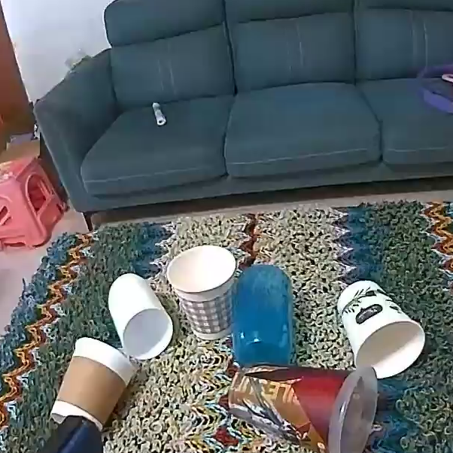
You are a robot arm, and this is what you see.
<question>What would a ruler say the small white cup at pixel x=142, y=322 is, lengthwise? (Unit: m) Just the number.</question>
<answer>0.098</answer>
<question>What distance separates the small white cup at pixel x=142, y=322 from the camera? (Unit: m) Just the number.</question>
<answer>0.463</answer>
